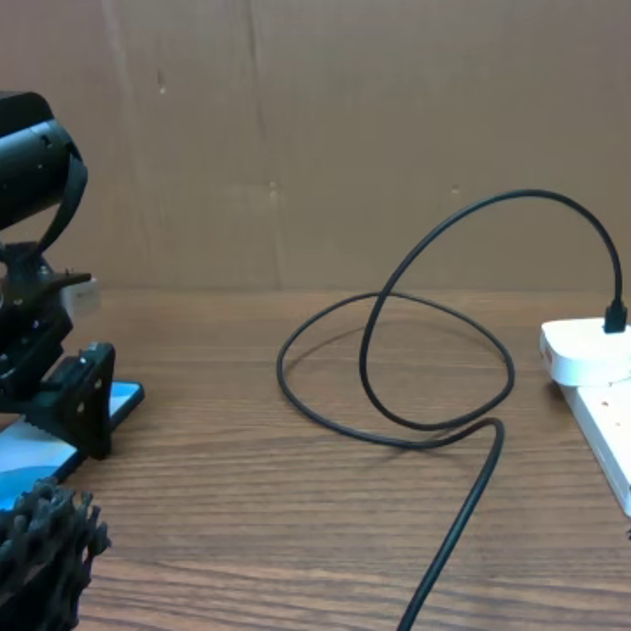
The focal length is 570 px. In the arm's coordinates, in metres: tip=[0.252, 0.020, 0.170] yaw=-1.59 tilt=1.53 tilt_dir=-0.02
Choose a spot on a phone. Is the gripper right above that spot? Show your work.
Phone: at (25, 456)
Spot straight below the gripper: below the picture
Gap right in the picture: about -0.244 m
Gap up in the picture: about 0.227 m
Picture right, in the arm's axes = (cos(yaw), sin(yaw)) = (cos(-1.59), sin(-1.59)) = (-0.019, -1.000)
Picture up, in the arm's axes = (-sin(yaw), cos(yaw)) = (1.000, -0.019)
Move = gap right * picture right + gap up * picture up = -0.244 * (-0.019, -1.000) + 0.227 * (1.000, -0.019) = (0.232, 0.240) m
New position = tip + move = (0.252, 0.020) + (0.232, 0.240) = (0.484, 0.260) m
Length of the move = sqrt(0.232^2 + 0.240^2) = 0.334 m
Lined up (within 0.02 m)? 0.334 >= 0.02, so no
